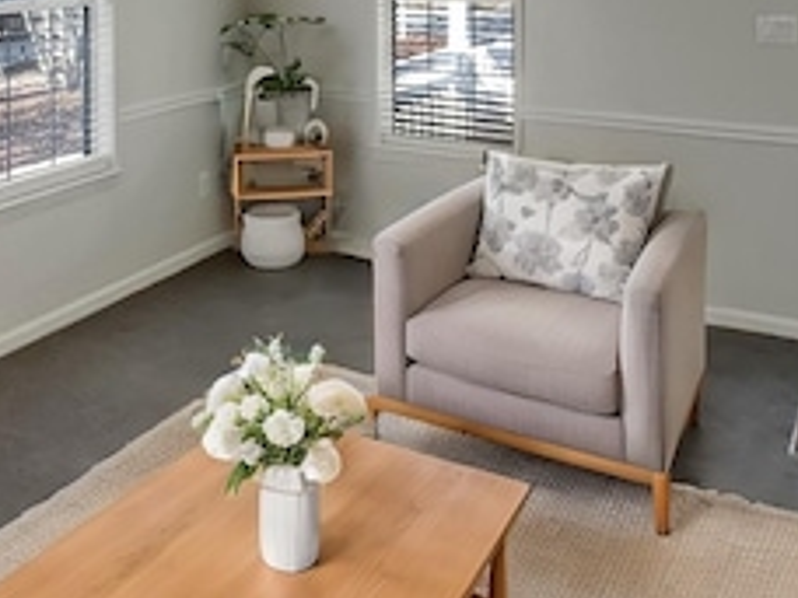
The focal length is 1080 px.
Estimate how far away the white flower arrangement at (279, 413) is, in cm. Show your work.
Opposite edges: (193, 414), (367, 413)
True size ≈ 32.3 cm
Size in the image = sqrt((367 - 193)^2 + (414 - 413)^2) = 174 px
Depth = focal length * true size / size in the image = 1080 * 32.3 / 174 = 200.5 cm
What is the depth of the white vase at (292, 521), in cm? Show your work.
Opposite edges: (289, 467), (287, 574)
True size ≈ 20.3 cm
Size in the image = sqrt((289 - 287)^2 + (574 - 467)^2) = 107 px
Depth = focal length * true size / size in the image = 1080 * 20.3 / 107 = 204.9 cm
